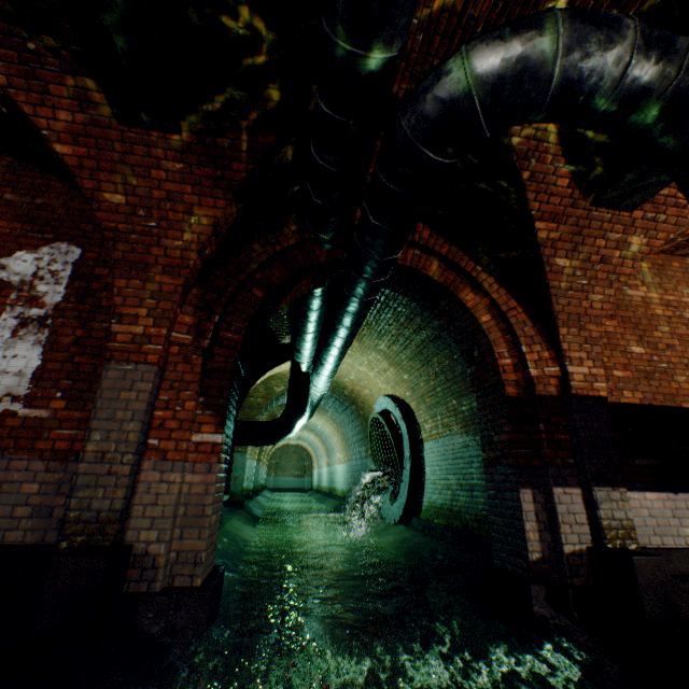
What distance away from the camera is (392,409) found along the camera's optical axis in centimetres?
942

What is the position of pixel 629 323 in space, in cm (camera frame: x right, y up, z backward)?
(401, 30, -485)

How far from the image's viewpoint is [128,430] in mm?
3111

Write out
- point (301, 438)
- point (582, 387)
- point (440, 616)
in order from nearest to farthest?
point (440, 616) < point (582, 387) < point (301, 438)

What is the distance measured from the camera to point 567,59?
84.4 inches

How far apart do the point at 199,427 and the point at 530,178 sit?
14.4 feet

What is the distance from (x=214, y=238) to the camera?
3760 mm

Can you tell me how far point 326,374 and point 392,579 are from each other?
14.6 feet

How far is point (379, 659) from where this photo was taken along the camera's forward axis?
3.07m

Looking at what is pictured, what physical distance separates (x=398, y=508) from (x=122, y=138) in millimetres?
8767

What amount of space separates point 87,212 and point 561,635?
257 inches

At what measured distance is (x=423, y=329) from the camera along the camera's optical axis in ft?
22.4

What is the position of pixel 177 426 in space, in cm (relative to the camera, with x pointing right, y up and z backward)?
(-159, -78, -327)

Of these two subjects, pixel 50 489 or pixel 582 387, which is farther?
pixel 582 387

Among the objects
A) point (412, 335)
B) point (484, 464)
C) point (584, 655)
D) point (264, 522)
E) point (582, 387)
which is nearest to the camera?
point (584, 655)

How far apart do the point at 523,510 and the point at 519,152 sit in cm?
380

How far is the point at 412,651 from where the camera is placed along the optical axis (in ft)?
10.6

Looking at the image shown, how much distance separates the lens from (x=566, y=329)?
4238 mm

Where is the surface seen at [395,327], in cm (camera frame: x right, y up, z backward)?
(110, 36, -743)

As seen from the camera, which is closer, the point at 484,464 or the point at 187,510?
the point at 187,510

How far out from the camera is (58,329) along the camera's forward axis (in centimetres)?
350

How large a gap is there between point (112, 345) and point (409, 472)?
6.81 m
